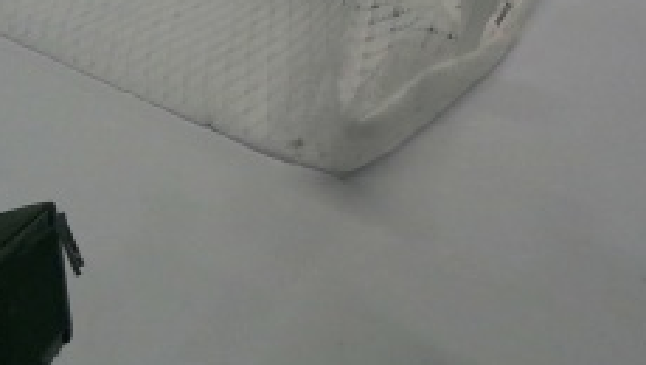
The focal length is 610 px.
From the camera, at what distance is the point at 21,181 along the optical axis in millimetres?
172

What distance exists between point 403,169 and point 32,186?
0.342 feet

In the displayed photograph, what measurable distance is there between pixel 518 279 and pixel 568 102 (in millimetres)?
59

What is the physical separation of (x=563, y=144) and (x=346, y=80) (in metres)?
0.062

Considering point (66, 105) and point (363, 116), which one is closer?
point (363, 116)

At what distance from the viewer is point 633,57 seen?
185 millimetres

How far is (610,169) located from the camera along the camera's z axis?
0.539ft

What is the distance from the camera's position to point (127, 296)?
0.498 feet

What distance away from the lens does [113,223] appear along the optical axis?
0.163 meters

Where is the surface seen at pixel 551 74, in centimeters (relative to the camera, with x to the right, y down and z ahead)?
(6.8, -3.2, 18.2)

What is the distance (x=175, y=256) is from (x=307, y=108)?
0.182ft

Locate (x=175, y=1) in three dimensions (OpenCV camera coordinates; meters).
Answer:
(-0.050, -0.061, 0.204)

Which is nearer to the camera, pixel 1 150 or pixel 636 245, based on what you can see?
pixel 636 245

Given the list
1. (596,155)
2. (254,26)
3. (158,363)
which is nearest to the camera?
(158,363)

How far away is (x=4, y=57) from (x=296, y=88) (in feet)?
0.327

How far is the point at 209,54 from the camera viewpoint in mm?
191

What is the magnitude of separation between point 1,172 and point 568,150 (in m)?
0.160

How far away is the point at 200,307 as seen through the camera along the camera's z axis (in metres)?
0.149

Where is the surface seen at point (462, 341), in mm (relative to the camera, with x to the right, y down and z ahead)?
(32, 37, 143)

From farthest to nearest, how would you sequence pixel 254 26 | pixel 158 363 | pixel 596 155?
pixel 254 26
pixel 596 155
pixel 158 363

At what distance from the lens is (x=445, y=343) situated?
14.3cm

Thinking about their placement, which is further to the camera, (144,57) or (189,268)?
(144,57)

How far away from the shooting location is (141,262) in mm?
156
